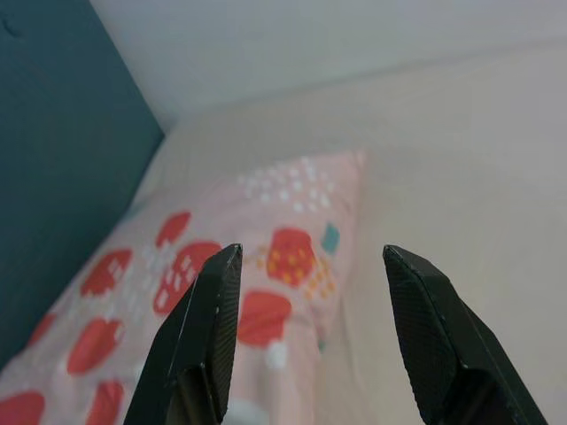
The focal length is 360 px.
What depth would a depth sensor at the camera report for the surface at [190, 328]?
0.076 meters
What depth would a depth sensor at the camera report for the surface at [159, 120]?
0.907 meters
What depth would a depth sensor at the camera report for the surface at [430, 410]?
0.081 meters
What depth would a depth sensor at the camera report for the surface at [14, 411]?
0.330 meters
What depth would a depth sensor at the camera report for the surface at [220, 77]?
0.837 meters
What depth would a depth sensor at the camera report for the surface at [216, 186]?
0.500 meters
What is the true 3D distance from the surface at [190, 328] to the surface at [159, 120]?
0.921 meters
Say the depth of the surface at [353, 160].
0.537 meters
